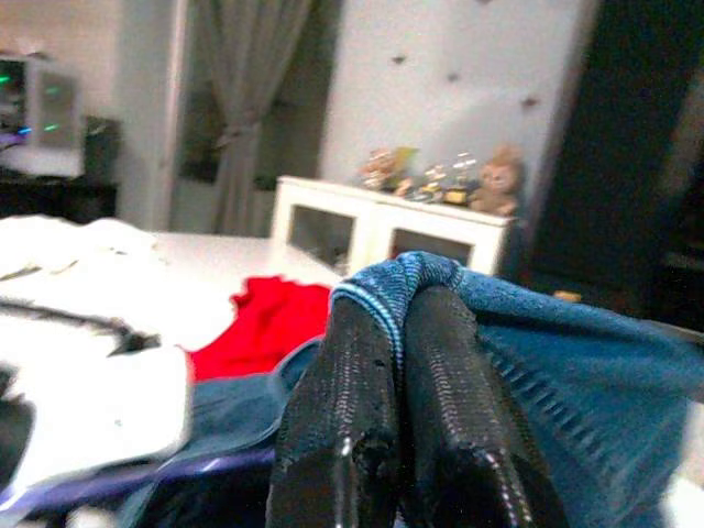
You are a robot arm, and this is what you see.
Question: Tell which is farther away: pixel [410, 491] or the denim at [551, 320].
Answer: the denim at [551, 320]

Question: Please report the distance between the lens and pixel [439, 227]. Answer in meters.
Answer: 1.204m

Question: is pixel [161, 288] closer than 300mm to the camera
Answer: no

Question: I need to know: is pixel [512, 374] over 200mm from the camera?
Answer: no

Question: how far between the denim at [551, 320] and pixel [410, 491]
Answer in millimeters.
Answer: 70mm

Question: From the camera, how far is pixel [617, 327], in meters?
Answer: 0.115m

